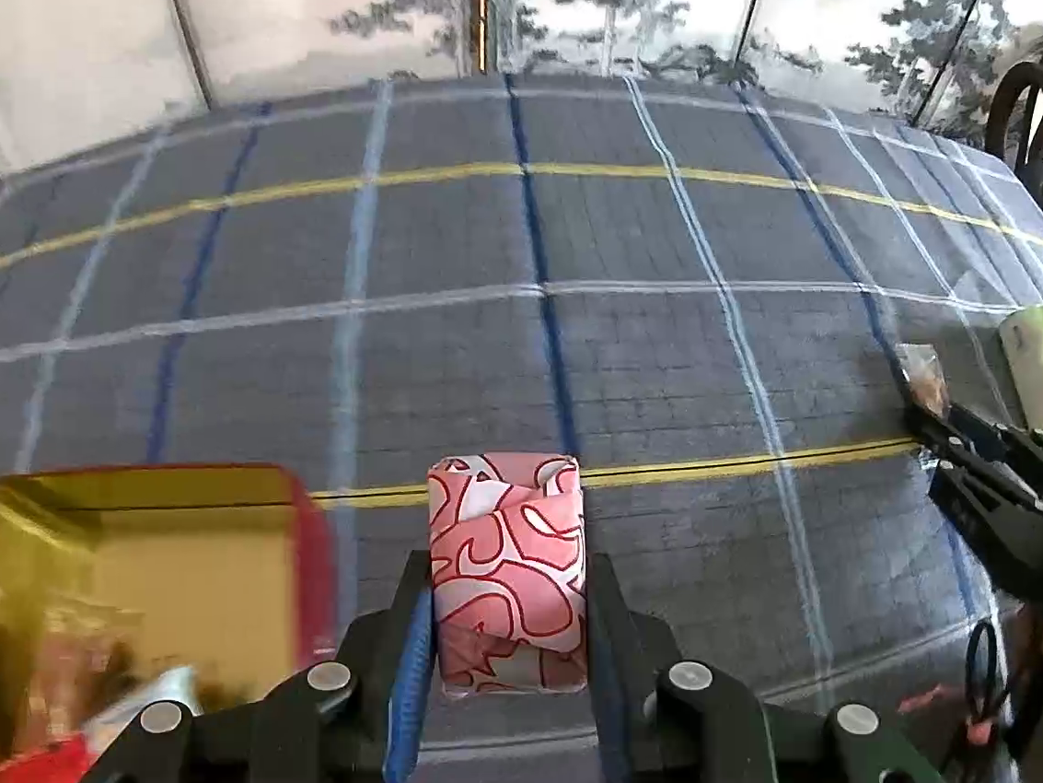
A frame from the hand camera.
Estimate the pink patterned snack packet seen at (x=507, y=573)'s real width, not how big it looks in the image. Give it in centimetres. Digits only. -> 2.9
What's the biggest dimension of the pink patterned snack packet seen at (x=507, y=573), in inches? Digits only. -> 1.9
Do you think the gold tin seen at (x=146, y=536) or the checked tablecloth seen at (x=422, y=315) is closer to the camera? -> gold tin
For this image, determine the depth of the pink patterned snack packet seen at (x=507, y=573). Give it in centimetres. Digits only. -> 10.4
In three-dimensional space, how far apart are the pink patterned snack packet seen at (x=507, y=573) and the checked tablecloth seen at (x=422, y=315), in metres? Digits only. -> 0.208
